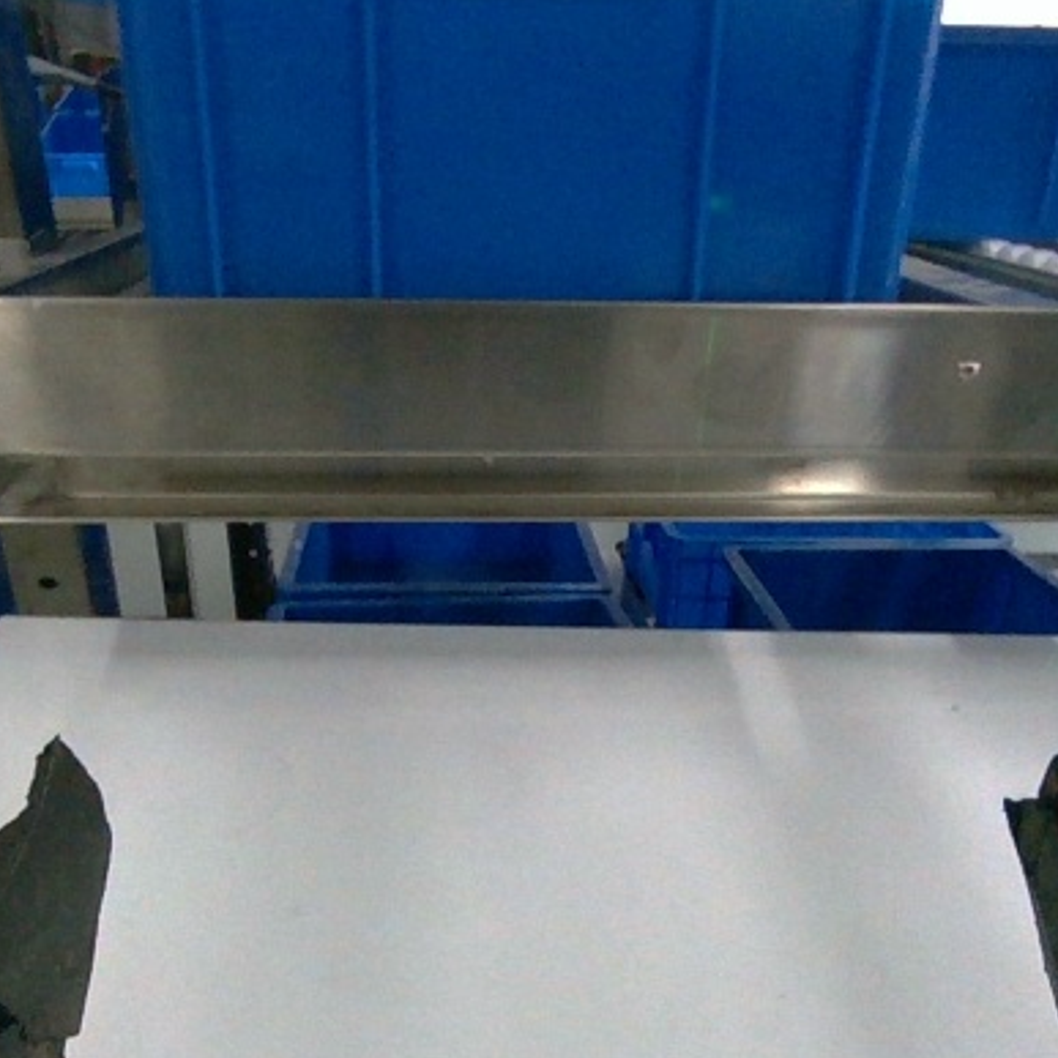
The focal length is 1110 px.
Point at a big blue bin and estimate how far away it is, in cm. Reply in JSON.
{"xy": [531, 105], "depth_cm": 45.2}
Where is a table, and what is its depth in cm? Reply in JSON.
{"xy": [531, 898], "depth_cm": 42.8}
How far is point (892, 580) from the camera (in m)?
1.27
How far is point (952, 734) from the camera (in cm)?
52.1
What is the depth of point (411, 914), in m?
0.42
